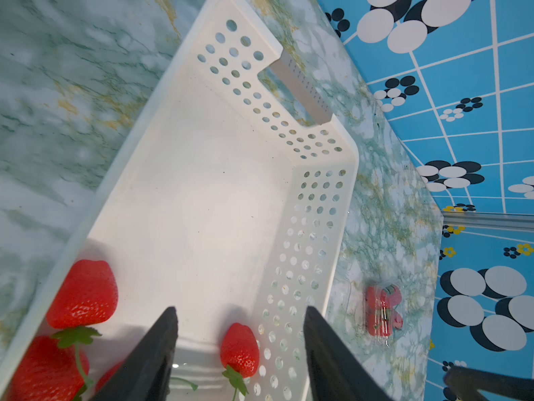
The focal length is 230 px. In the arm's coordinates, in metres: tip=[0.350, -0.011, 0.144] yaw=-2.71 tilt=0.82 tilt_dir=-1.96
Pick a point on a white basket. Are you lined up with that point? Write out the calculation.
White basket: pixel (215, 234)
Going straight down, the gripper lands at: (143, 259)
Gap right in the picture: about 0.074 m
Gap up in the picture: about 0.015 m
Picture right, in the arm's axes = (cos(yaw), sin(yaw)) = (cos(-2.71), sin(-2.71)) = (-0.908, -0.418)
Picture up, in the arm's axes = (-sin(yaw), cos(yaw)) = (0.418, -0.908)
Move = gap right * picture right + gap up * picture up = 0.074 * (-0.908, -0.418) + 0.015 * (0.418, -0.908) = (-0.061, -0.045) m
Target = tip + move = (0.350, -0.011) + (-0.061, -0.045) = (0.289, -0.056) m
Length of the move = sqrt((-0.061)^2 + (-0.045)^2) = 0.076 m
Lined up (within 0.02 m)? 0.076 >= 0.02, so no
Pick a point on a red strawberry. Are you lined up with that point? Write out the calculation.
Red strawberry: pixel (84, 303)
Going straight down, the gripper lands at: (143, 259)
Gap right in the picture: about -0.046 m
Gap up in the picture: about -0.015 m
Picture right, in the arm's axes = (cos(yaw), sin(yaw)) = (cos(-2.71), sin(-2.71)) = (-0.908, -0.418)
Picture up, in the arm's axes = (-sin(yaw), cos(yaw)) = (0.418, -0.908)
Move = gap right * picture right + gap up * picture up = -0.046 * (-0.908, -0.418) + (-0.015) * (0.418, -0.908) = (0.035, 0.033) m
Target = tip + move = (0.350, -0.011) + (0.035, 0.033) = (0.385, 0.022) m
Length of the move = sqrt(0.035^2 + 0.033^2) = 0.048 m
Lined up (within 0.02 m)? 0.048 >= 0.02, so no
